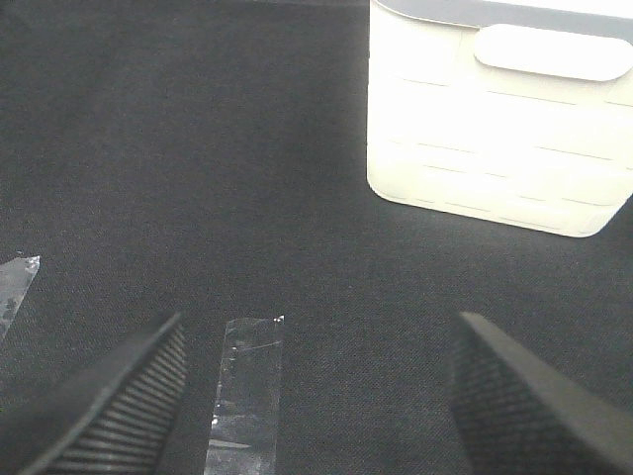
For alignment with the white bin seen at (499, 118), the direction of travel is right.
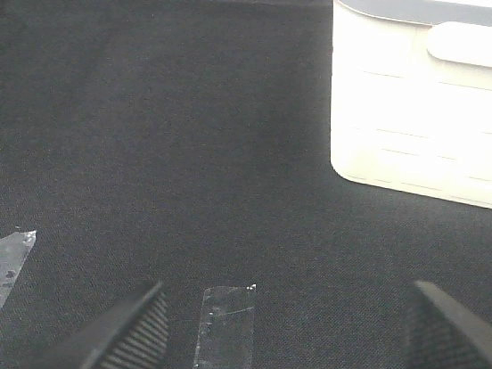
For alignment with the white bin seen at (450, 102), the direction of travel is right.
